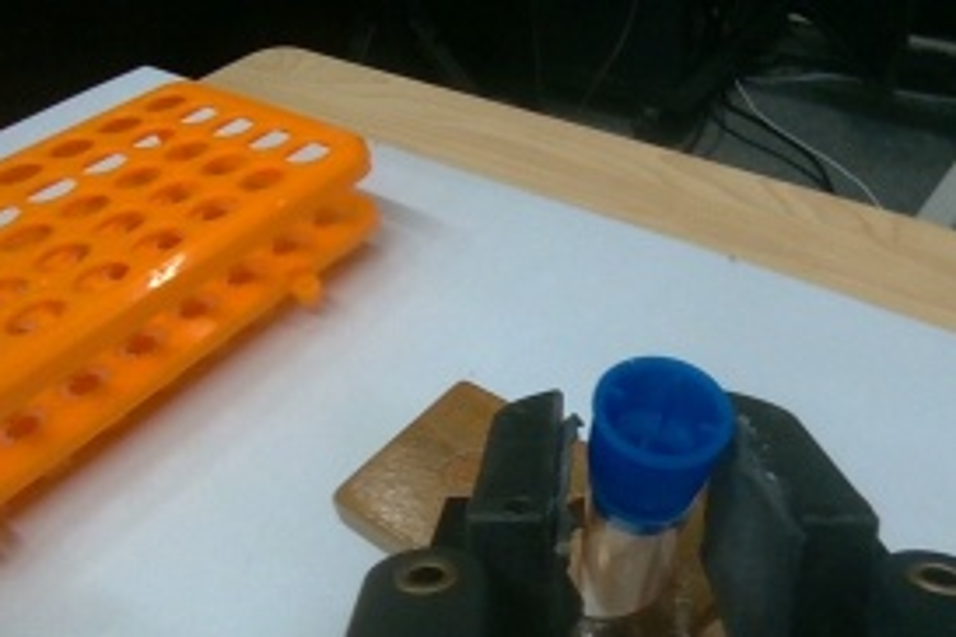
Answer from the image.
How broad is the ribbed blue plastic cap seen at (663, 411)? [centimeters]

The breadth of the ribbed blue plastic cap seen at (663, 411) is about 1.2cm.

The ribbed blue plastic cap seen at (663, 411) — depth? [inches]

The ribbed blue plastic cap seen at (663, 411) has a depth from the camera of 3.1in.

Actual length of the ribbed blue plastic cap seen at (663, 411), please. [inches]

The physical length of the ribbed blue plastic cap seen at (663, 411) comes to roughly 0.7in.

